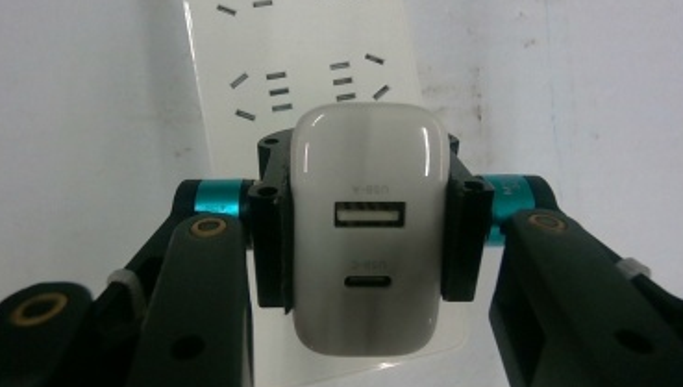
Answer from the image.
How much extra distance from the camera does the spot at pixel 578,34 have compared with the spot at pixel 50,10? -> ~3.2 centimetres
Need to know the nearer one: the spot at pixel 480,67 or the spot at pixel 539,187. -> the spot at pixel 539,187
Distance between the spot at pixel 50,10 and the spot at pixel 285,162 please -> ~15.6 centimetres
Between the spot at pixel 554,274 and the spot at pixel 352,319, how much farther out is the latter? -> ~3.2 centimetres
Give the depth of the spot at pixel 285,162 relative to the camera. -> ~10.0 centimetres
